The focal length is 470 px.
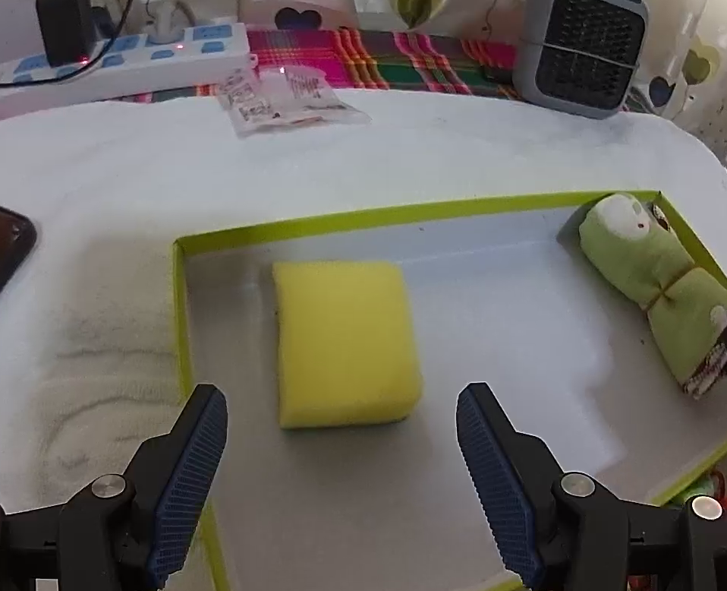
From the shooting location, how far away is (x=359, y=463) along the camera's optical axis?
16.1 cm

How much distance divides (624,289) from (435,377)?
116mm

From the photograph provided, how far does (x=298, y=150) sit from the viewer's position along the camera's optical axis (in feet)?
0.869

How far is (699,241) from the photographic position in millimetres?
226

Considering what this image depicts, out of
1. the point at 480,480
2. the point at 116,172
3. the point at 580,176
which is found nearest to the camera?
the point at 480,480

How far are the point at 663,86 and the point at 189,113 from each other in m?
0.561

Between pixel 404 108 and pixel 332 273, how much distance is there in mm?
196

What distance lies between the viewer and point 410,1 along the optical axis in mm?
408

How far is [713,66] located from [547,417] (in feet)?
2.140

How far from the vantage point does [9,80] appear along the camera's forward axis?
27.5 centimetres

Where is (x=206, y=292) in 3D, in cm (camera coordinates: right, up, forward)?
(-6.7, 0.1, 19.3)

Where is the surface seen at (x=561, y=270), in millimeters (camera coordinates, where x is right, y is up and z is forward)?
(105, 13, 234)

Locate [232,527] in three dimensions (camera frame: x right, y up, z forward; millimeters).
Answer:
(-43, -80, 141)

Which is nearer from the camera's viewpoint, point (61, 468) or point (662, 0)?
point (61, 468)

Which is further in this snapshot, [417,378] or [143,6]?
[143,6]

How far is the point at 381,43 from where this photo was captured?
41.3cm

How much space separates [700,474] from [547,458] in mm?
116

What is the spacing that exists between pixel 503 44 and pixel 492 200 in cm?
35.6

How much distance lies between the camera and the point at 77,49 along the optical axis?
11.22 inches

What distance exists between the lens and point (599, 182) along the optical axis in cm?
29.9

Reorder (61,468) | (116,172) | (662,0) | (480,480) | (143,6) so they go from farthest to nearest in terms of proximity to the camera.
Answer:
(662,0) > (143,6) > (116,172) > (61,468) > (480,480)

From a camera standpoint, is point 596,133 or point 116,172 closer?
point 116,172

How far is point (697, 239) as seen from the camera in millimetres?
228
